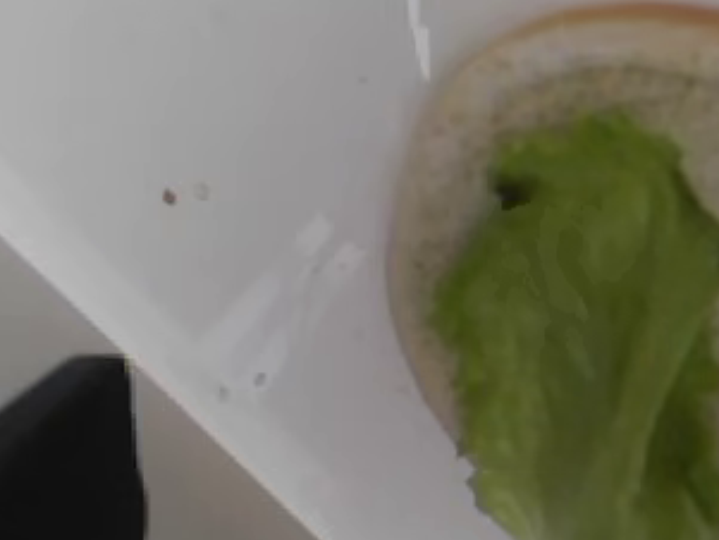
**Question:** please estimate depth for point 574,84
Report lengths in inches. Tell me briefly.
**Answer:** Along the camera's viewing axis, point 574,84 is 6 inches out.

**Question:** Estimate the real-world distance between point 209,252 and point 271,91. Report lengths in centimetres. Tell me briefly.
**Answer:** Point 209,252 and point 271,91 sit about 3 centimetres from each other.

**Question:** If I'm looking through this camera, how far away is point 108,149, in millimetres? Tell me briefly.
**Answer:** The estimated depth of point 108,149 from the camera is 205 millimetres.

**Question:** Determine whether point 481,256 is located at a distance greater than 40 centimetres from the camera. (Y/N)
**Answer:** N

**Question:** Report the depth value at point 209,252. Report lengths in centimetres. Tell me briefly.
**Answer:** The estimated depth of point 209,252 from the camera is 21 centimetres.

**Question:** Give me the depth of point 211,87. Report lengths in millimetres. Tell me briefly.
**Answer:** From where the picture was taken, point 211,87 is about 194 millimetres away.

